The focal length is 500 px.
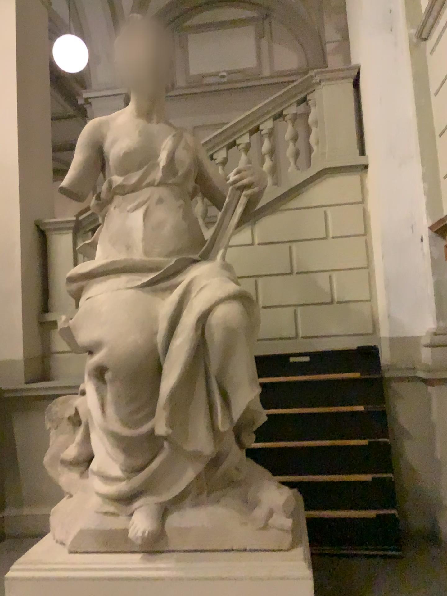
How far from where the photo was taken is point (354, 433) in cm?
387

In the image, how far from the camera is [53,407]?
10.7 ft

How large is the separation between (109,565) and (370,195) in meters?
3.42

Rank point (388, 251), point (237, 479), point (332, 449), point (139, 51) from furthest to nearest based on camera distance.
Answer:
point (388, 251)
point (332, 449)
point (139, 51)
point (237, 479)

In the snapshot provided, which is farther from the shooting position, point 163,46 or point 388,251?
point 388,251

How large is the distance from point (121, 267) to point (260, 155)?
2476 mm

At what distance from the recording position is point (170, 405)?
2393 mm

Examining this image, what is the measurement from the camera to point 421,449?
13.0 ft

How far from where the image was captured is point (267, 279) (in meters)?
4.59

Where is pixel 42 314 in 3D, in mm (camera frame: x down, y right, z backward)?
(219, -1732, -4762)

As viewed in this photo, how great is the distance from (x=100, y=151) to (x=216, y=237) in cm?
93

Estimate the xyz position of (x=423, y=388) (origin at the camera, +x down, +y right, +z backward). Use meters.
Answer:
(0.78, 1.62, -3.99)

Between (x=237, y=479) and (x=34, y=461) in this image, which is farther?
(x=34, y=461)

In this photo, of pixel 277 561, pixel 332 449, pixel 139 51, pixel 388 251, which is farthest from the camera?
pixel 388 251

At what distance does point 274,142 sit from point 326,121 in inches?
20.2

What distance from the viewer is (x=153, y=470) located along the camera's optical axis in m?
2.57

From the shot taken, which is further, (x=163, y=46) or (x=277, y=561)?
(x=163, y=46)

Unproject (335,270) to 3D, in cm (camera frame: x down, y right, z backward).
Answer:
(-20, 103, -452)

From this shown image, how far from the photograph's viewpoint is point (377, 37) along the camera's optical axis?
4387mm

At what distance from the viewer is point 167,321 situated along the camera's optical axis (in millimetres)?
2527

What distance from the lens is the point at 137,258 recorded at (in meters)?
2.89

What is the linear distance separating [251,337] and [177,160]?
1.22m

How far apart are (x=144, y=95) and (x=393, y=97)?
7.35 feet
